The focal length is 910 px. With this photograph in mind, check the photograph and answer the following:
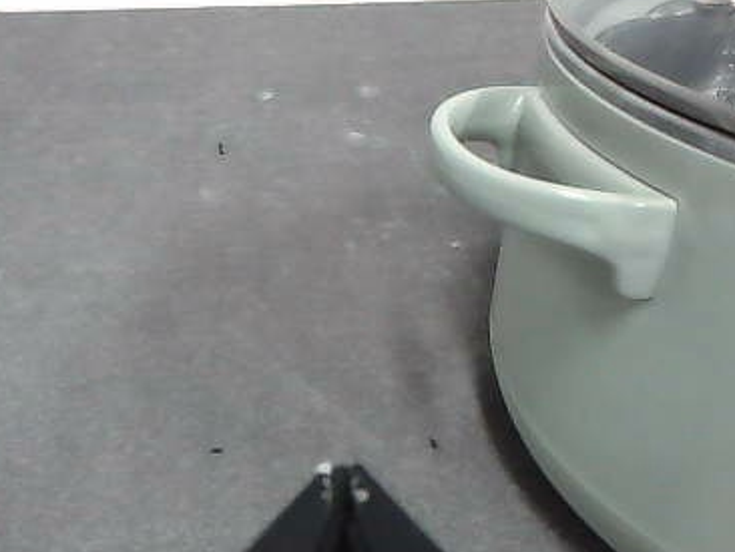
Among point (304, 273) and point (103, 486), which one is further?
point (304, 273)

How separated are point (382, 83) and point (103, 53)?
20.0cm

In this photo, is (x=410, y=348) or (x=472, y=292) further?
(x=472, y=292)

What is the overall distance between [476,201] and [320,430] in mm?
133

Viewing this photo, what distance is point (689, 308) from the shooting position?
194mm

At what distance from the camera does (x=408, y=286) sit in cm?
38.6

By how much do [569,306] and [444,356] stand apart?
121 millimetres

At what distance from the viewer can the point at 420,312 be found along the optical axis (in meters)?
0.369

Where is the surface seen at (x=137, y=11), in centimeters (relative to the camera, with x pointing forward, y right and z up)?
(71.6, -17.9, 20.6)

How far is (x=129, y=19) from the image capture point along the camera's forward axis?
701 millimetres

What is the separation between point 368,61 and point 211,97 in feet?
0.379

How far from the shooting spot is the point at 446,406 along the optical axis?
319mm

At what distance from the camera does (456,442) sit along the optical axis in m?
0.304

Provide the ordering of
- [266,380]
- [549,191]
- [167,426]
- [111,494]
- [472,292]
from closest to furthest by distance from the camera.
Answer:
[549,191], [111,494], [167,426], [266,380], [472,292]

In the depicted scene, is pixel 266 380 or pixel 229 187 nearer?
pixel 266 380

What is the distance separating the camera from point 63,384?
0.328 m

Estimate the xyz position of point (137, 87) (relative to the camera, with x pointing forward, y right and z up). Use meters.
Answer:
(0.581, -0.146, 0.120)

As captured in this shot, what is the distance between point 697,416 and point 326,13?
1.881 feet

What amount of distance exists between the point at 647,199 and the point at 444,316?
0.591 feet

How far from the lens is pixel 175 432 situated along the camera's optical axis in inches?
12.07

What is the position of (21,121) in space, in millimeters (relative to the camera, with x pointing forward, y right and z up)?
(532, -202, 90)

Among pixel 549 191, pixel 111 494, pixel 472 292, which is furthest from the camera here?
pixel 472 292

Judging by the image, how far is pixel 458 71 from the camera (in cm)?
60.4
